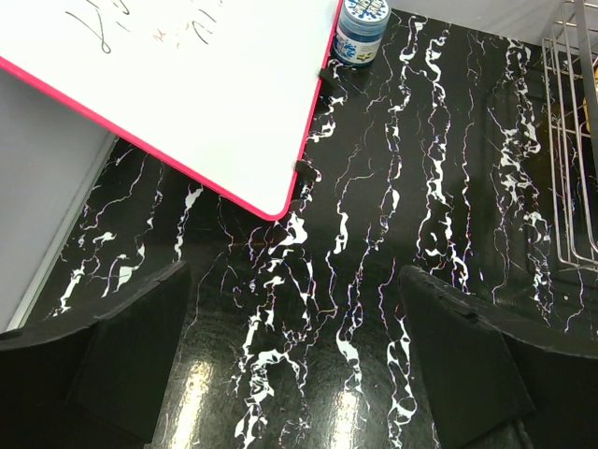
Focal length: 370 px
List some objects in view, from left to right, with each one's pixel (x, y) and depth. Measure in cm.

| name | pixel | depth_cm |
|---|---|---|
| white whiteboard | [222, 92] | 36.1 |
| blue jar | [362, 25] | 46.5 |
| metal wire rack | [570, 60] | 50.3 |

